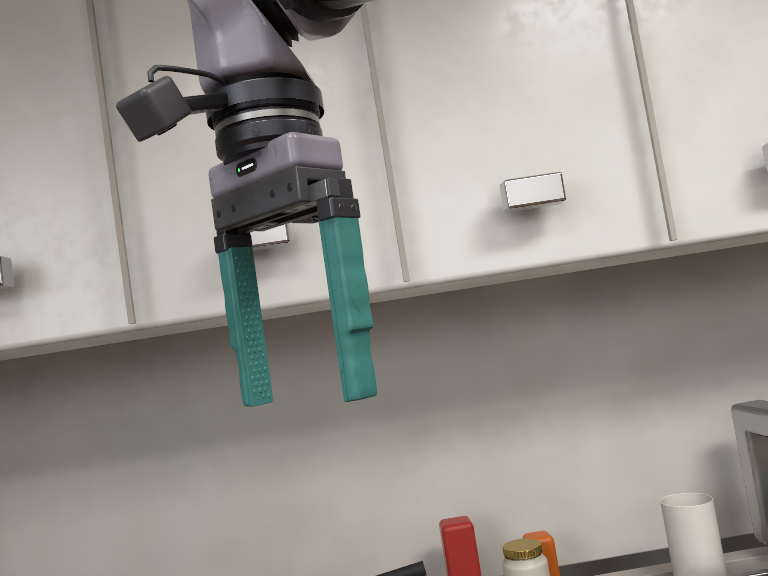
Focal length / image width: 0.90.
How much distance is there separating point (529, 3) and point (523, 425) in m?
0.924

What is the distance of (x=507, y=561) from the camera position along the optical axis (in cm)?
137.7

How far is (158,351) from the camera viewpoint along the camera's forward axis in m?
1.626

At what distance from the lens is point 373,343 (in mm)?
1641

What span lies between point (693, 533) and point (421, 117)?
964 mm

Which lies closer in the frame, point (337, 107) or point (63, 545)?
point (337, 107)

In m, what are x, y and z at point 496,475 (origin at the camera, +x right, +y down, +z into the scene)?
(0.264, 0.439, 1.627)

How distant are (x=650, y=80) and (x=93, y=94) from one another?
990 mm

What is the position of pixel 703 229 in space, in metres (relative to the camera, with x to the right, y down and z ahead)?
(0.567, -0.104, 1.232)

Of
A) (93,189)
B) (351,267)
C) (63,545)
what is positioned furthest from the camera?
(63,545)

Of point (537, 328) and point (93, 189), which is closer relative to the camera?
point (93, 189)

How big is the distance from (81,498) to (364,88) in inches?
44.44

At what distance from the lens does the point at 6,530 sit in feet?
5.213

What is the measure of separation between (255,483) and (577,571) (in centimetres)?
85.9

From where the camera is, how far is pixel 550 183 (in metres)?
1.149

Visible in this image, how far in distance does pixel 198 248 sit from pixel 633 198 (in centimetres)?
77.1

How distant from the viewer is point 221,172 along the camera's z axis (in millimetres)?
417

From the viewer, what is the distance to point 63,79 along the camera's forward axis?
122.0 centimetres

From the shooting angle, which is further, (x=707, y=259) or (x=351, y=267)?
(x=707, y=259)

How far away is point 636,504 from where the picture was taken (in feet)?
5.352

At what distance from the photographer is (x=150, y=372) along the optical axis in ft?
5.323

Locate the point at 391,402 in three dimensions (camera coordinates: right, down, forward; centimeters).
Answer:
(1.8, 26.9, 163.3)

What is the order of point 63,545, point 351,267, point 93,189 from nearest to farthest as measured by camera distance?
point 351,267 → point 93,189 → point 63,545
